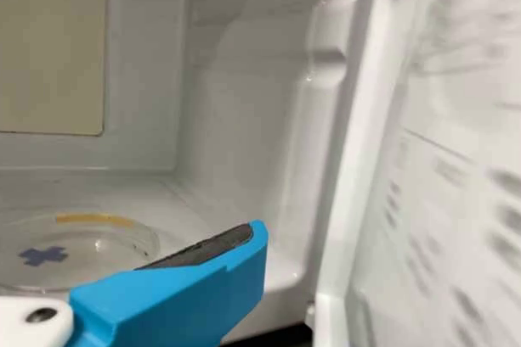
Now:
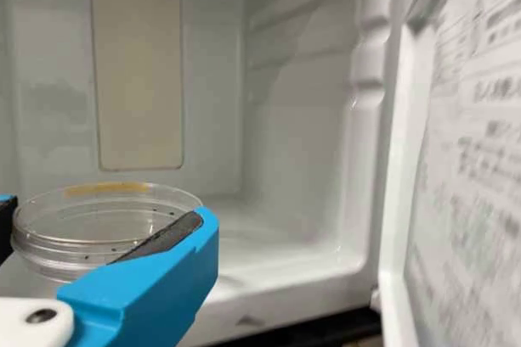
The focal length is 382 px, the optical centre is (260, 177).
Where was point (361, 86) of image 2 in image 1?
[318, 58]
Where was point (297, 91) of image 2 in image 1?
[244, 57]
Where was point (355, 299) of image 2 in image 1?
[288, 317]
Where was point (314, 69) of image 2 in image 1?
[266, 31]
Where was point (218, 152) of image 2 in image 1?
[149, 121]
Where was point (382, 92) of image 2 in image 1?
[343, 67]
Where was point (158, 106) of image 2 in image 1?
[74, 57]
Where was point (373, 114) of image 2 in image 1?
[330, 94]
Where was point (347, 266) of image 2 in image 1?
[282, 279]
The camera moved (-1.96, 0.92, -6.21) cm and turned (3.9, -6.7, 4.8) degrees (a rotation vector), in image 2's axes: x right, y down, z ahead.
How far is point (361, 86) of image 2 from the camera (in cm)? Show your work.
In image 1: (318, 58)
Lens distortion: small
Corrected for the turn = (318, 58) rotated by (-3.9, 6.7, -4.8) degrees = (354, 77)
Shift in y = 77 - 86 = -9 px, too small to triangulate
Estimated depth ≈ 29.0 cm
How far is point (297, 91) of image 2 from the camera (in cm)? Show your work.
In image 1: (244, 57)
Lens distortion: small
Corrected for the turn = (244, 57) rotated by (-3.9, 6.7, -4.8) degrees = (280, 85)
Shift in x = 280 - 297 = -17 px
Pixels from centre = 280 - 260 = 20 px
Depth = (focal length × move right - pixels from centre × move ahead) / shift = (382 × (-1.96) - 20 × (-6.21)) / (-17) = (-748.72 - (-124.2)) / (-17) = -624.52 / (-17) = 36.7 cm
